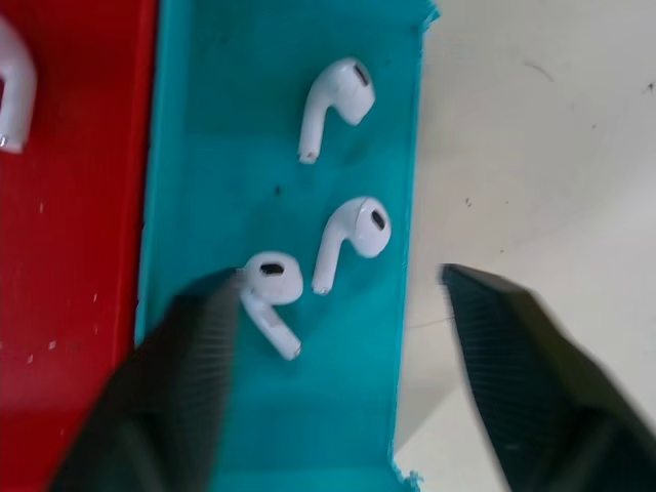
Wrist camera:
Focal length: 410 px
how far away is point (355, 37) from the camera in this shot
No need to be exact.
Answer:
~0.13 meters.
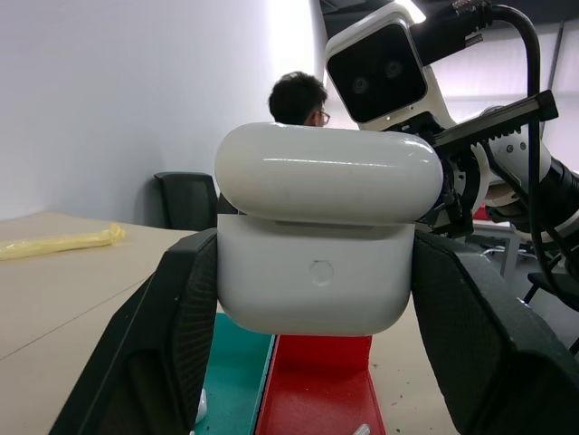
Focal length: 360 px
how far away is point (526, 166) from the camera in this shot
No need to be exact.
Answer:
~0.24 meters.
